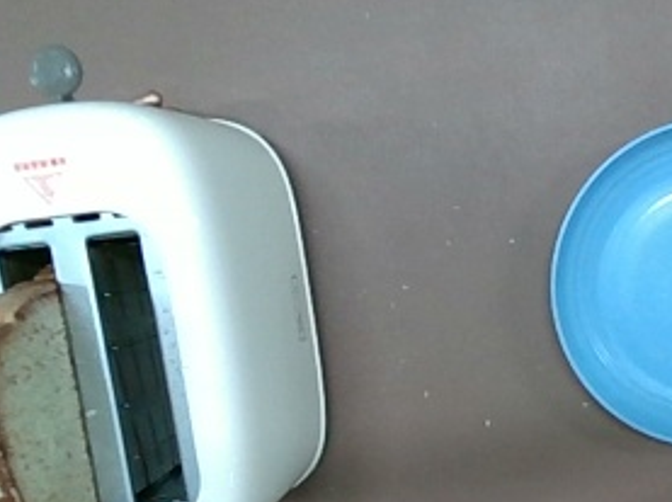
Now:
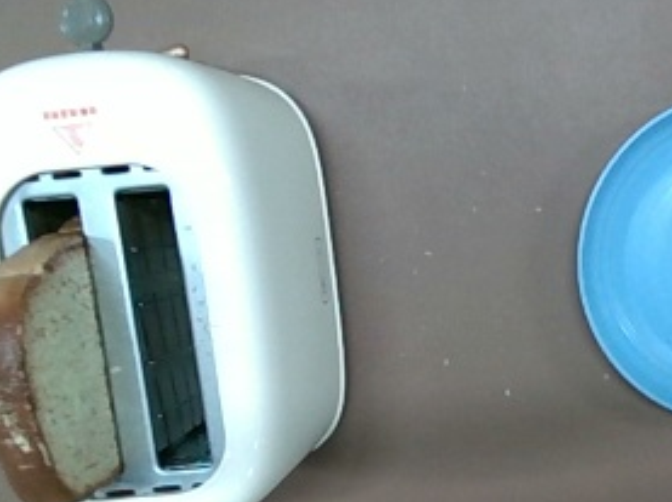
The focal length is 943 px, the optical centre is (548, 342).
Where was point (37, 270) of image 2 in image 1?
[8, 318]
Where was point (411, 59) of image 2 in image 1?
[382, 98]
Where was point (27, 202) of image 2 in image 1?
[1, 251]
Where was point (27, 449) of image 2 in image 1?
[0, 495]
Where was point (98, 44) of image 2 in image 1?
[68, 96]
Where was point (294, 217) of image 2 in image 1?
[267, 257]
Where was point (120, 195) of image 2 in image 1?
[91, 242]
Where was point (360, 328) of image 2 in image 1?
[339, 363]
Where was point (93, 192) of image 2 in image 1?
[65, 240]
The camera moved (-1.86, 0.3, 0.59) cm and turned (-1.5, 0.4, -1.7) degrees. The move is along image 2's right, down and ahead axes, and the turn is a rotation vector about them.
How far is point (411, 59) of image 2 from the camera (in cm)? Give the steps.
Same point in image 1: (382, 98)
Lens distortion: small
With the camera's turn undone = (382, 98) rotated by (1.5, -0.4, 1.7) degrees = (382, 66)
Shift in x = 382 - 411 = -29 px
Pixels from centre = 382 - 548 = -166 px
Depth = (focal length × move right - pixels from centre × move ahead) / shift = (943 × (-1.86) - (-166) × 0.59) / (-29) = (-1753.98 - (-97.94)) / (-29) = -1656.04 / (-29) = 57.1 cm
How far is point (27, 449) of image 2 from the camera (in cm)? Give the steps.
Same point in image 1: (0, 495)
Lens distortion: too large to triangulate
Estimated depth ≈ 35.8 cm
